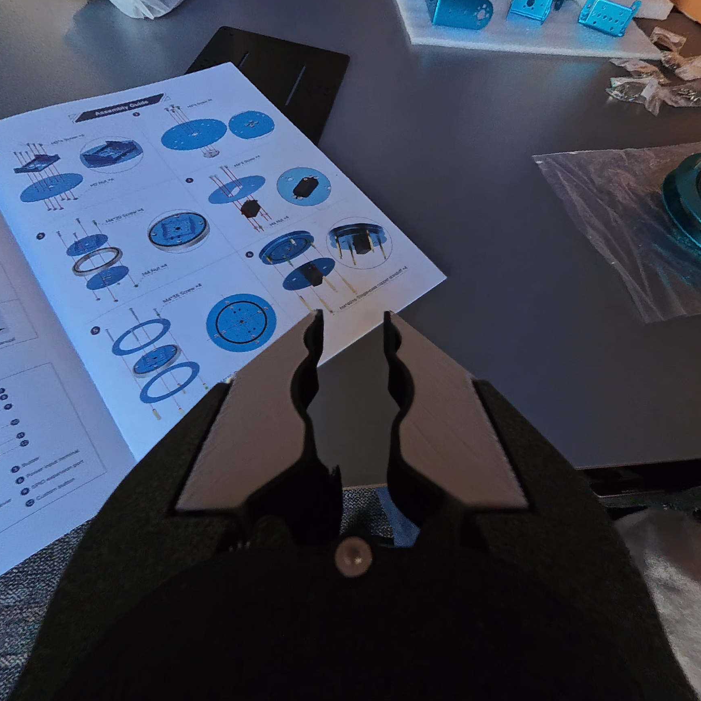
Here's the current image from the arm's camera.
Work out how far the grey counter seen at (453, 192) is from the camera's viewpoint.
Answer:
259 mm.
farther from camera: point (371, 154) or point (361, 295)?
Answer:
Point (371, 154).
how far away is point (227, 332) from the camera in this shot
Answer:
192 mm.
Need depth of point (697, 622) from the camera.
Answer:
181 mm.
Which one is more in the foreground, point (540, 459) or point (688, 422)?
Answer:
Point (540, 459).
